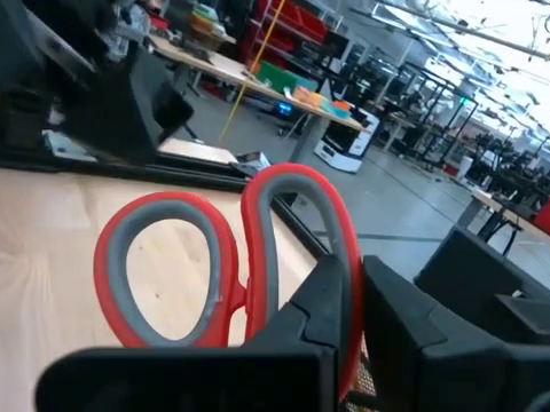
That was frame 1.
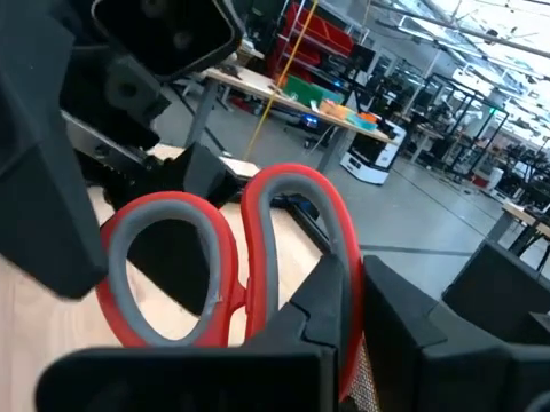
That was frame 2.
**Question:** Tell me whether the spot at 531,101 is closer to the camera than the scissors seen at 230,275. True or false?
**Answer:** False.

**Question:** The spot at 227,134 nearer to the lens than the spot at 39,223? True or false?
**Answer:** False.

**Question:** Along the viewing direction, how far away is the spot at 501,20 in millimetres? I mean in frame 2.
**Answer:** Around 4444mm.

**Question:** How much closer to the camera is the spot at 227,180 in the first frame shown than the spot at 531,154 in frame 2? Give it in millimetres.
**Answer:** 3844mm.

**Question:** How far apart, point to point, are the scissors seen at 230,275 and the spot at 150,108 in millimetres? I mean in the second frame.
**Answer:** Around 105mm.

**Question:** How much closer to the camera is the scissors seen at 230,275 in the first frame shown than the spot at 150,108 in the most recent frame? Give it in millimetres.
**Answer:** 72mm.

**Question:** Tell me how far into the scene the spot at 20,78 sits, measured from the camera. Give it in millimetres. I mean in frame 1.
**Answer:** Around 110mm.

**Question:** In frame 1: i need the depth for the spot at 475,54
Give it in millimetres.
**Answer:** Around 4693mm.

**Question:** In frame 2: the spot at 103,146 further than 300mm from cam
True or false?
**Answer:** False.

